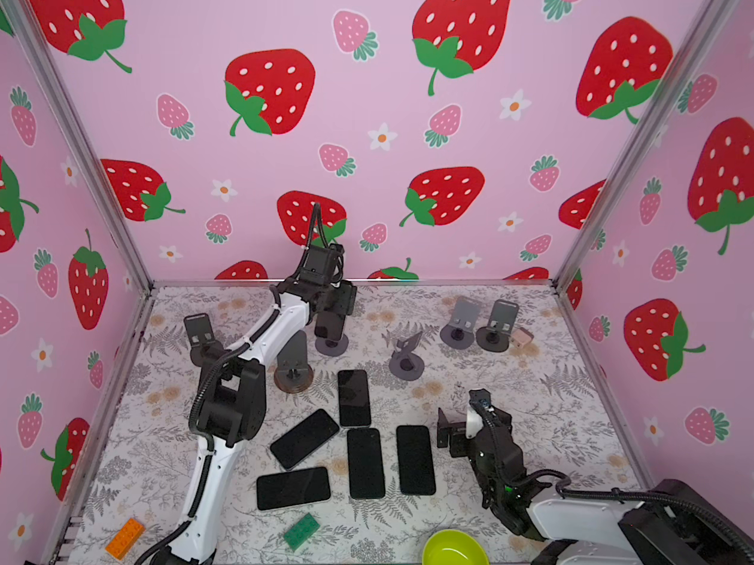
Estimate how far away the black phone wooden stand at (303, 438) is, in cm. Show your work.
Physical size ~ 14.2 cm
Endpoints: (276, 459), (330, 418)
Apparent size = sqrt((330 - 276)**2 + (459 - 418)**2) = 68 px
Focal length ~ 440 px
Distance from the camera = focal length * physical size / apparent size = 440 * 14.2 / 68 = 91.9 cm
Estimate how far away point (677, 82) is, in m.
0.83
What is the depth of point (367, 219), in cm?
112.2
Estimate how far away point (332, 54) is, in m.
0.83
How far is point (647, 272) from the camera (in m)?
0.92
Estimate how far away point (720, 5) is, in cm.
74.1
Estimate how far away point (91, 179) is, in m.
0.97
